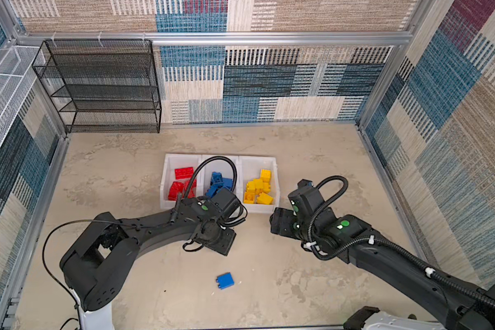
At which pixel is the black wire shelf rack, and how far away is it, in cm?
(96, 86), 111.8 cm
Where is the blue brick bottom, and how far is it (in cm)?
(224, 281), 85.2 cm
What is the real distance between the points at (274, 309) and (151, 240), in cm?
46.3
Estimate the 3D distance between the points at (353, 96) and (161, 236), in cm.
96.5
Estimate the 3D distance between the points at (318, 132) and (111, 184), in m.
0.795
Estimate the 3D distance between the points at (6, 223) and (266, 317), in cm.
77.0
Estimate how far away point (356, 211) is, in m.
0.991
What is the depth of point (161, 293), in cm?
84.1
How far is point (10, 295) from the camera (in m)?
0.892
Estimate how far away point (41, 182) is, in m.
1.110
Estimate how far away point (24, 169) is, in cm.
100.7
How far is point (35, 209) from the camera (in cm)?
106.1
